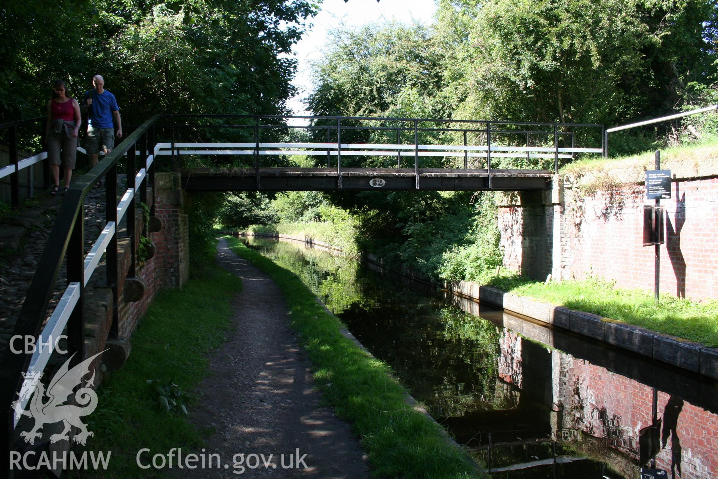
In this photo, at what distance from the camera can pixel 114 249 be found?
3.68 metres

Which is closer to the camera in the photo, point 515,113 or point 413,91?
point 515,113

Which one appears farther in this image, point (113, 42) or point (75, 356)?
point (113, 42)

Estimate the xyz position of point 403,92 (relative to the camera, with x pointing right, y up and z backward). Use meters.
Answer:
(2.07, 6.79, -23.14)

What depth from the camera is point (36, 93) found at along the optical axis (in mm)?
9461

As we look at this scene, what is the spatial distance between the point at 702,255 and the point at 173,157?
1035 cm

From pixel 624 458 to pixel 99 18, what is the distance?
11.6m

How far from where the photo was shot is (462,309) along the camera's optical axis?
13.1 meters

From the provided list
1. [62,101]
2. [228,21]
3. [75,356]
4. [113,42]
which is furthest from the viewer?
[228,21]

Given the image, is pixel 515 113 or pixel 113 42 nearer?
pixel 113 42

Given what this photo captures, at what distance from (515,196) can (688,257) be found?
18.7 ft

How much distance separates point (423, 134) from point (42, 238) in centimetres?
1814

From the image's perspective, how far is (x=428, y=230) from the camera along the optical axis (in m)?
19.7

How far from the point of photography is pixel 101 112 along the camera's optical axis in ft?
22.9

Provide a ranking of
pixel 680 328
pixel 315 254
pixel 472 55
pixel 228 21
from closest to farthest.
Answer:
1. pixel 680 328
2. pixel 228 21
3. pixel 472 55
4. pixel 315 254

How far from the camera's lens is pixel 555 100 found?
15.9 meters

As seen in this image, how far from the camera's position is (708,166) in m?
8.52

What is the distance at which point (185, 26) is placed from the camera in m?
10.5

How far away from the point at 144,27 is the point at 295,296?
6.59 meters

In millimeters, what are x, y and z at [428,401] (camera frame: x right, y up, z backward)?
(893, -2086, -6418)

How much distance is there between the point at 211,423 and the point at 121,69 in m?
8.31

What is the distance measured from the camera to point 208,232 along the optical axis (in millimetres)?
17703

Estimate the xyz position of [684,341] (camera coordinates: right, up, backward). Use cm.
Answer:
(472, -147, -723)
